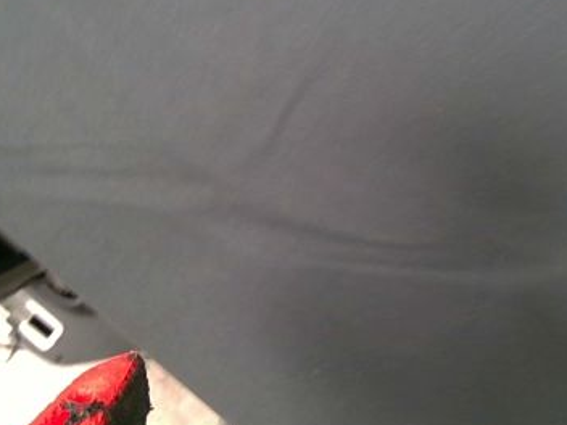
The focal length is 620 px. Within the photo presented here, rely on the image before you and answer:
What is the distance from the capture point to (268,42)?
0.539 feet

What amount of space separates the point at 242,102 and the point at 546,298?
0.101 metres

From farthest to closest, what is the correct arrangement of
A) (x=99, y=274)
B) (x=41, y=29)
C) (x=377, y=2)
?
(x=99, y=274) → (x=41, y=29) → (x=377, y=2)

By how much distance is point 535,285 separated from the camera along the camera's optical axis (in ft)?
0.552

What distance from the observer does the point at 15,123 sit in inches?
7.50

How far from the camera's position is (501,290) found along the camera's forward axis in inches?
6.74

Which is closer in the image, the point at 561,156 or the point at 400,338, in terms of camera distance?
the point at 561,156

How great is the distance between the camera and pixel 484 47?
152 mm

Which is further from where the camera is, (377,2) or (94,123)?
(94,123)

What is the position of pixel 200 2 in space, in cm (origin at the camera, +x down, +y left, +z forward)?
(-5.5, 2.1, 16.5)

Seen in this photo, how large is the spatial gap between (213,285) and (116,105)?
2.38 inches

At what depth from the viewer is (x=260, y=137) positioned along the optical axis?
174mm

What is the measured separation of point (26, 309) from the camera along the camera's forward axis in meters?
1.009

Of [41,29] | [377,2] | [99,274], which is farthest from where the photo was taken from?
[99,274]

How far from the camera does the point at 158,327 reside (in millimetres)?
204

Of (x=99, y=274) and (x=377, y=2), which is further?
(x=99, y=274)

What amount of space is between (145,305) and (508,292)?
112 millimetres

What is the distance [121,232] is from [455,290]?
10.2 cm

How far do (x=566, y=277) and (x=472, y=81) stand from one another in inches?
2.36

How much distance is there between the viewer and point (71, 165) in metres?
0.191

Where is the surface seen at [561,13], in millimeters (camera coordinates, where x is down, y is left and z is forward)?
(-48, -66, 145)

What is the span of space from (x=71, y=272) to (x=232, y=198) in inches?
2.46

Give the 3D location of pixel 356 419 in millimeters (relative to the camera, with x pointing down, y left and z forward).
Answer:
(67, -24, 198)
